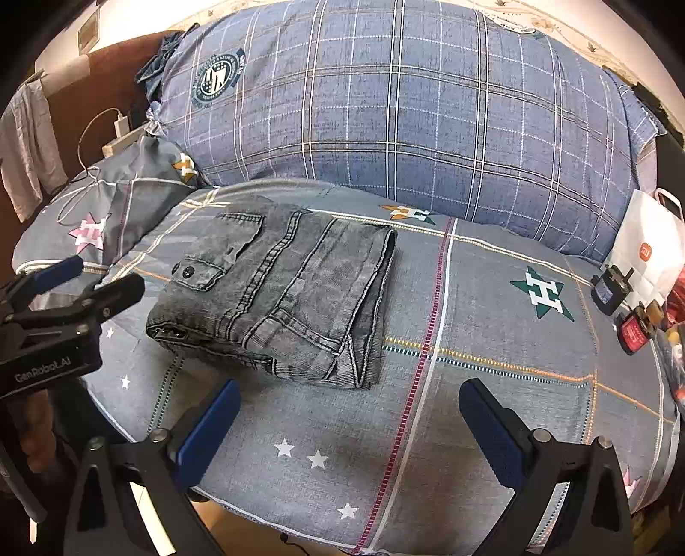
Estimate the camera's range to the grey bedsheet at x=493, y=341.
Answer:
Its depth is about 239 mm.
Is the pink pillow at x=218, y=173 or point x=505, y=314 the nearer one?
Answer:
I can't spot any pink pillow.
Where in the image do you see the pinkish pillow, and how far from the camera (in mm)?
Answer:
I don't see a pinkish pillow.
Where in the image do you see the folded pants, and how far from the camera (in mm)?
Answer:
x=278, y=294, 248 mm
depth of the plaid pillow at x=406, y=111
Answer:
That's 354 mm.
